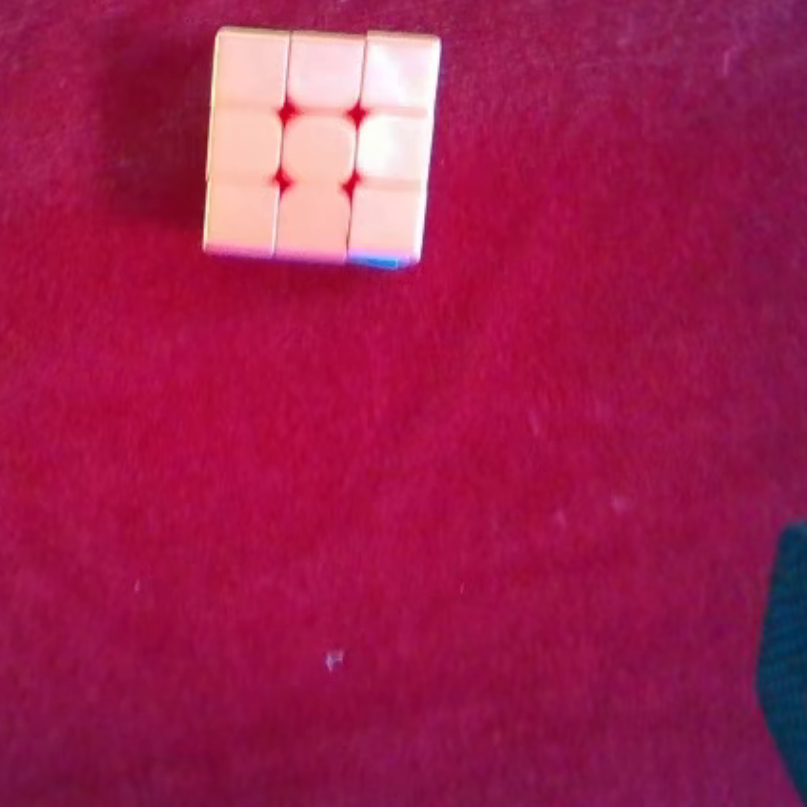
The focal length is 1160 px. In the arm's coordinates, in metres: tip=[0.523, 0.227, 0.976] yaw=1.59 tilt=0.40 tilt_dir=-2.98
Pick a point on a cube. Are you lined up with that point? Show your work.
Cube: pixel (320, 147)
Going straight down, the gripper lands at: (308, 424)
Gap right in the picture ≈ 0.006 m
Gap up in the picture ≈ 0.075 m
Picture right, in the arm's axes = (cos(yaw), sin(yaw)) = (cos(1.59), sin(1.59)) = (-0.019, 1.000)
Picture up, in the arm's axes = (-sin(yaw), cos(yaw)) = (-1.000, -0.019)
Move = gap right * picture right + gap up * picture up = 0.006 * (-0.019, 1.000) + 0.075 * (-1.000, -0.019) = (-0.075, 0.005) m
Goal = tip + move = (0.523, 0.227) + (-0.075, 0.005) = (0.448, 0.232) m
Distance to move = sqrt((-0.075)^2 + 0.005^2) = 0.075 m
Lined up (within 0.02 m)? 0.075 >= 0.02, so no
